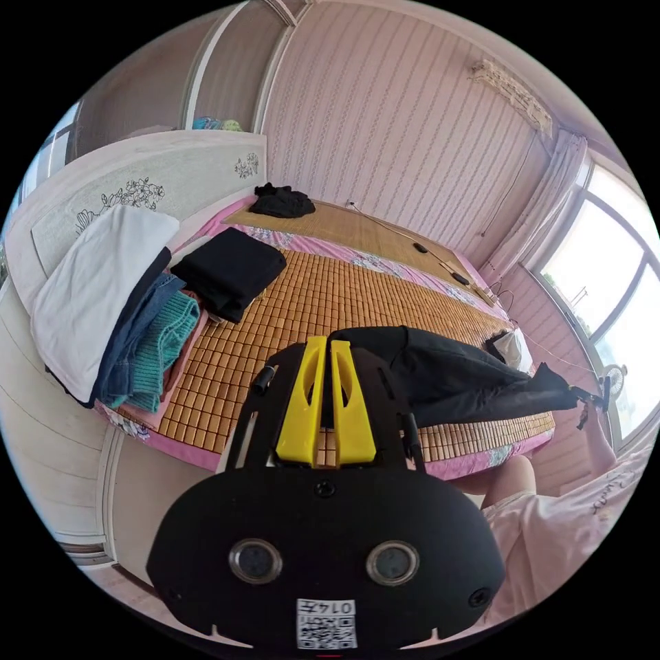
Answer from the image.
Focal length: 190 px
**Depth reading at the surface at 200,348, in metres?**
Approximately 0.52m.

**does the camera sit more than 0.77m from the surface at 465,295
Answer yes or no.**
Yes.

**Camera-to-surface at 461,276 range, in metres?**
Approximately 1.46m.

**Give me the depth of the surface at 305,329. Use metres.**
Approximately 0.67m.

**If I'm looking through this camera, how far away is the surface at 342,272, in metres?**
Approximately 0.97m.

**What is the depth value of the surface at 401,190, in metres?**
Approximately 1.65m.

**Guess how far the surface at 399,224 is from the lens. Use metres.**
Approximately 1.96m.

